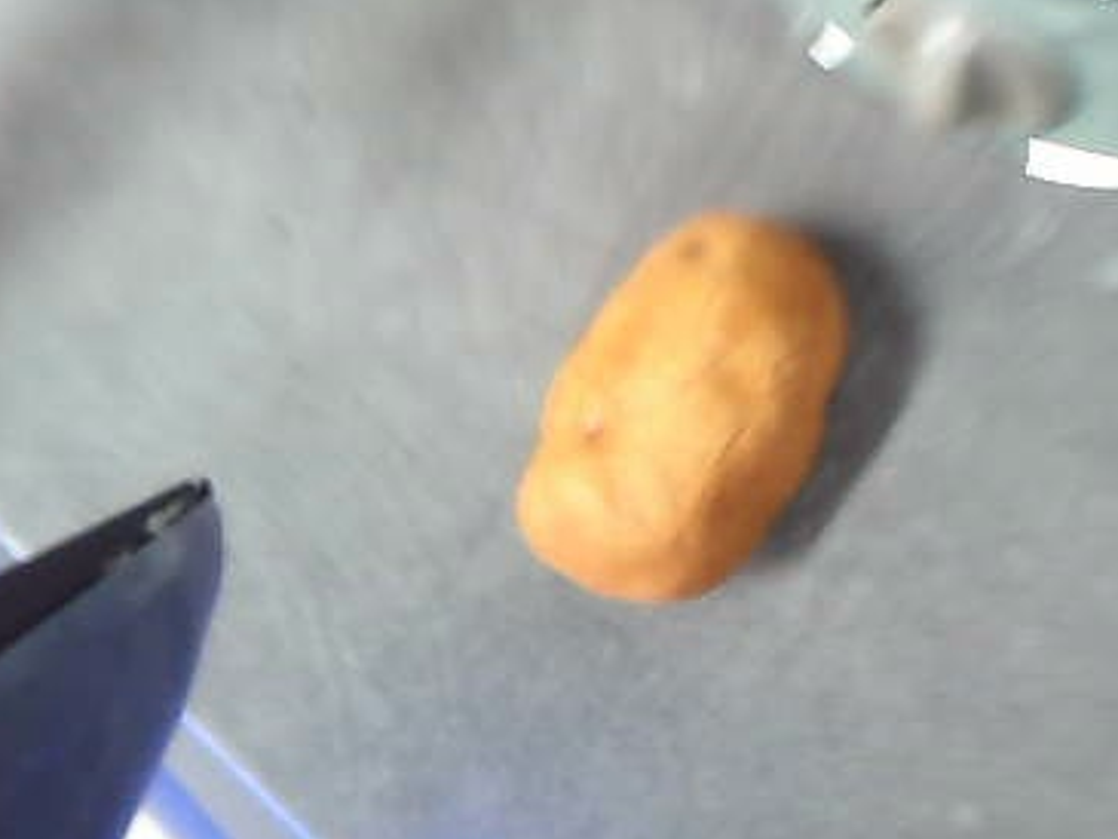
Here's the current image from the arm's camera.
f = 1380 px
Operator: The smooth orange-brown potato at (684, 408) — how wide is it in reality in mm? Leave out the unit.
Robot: 58
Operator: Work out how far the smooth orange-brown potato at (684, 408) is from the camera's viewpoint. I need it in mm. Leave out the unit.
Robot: 290
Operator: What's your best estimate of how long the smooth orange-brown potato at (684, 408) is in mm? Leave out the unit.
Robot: 92
